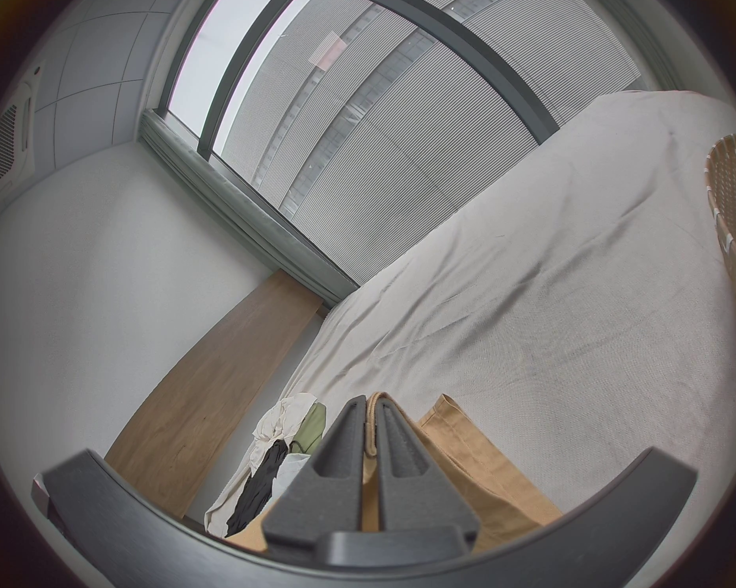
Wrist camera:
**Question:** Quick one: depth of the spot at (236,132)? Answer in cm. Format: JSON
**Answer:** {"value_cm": 95.5}

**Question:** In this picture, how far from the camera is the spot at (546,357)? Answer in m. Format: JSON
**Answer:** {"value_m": 0.185}

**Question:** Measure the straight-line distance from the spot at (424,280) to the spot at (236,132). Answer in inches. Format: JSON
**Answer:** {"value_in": 58.4}

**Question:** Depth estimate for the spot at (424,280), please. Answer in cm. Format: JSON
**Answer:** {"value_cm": 61.4}

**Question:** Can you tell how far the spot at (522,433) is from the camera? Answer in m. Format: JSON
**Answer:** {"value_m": 0.150}

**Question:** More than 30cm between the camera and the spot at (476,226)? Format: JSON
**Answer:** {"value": true}

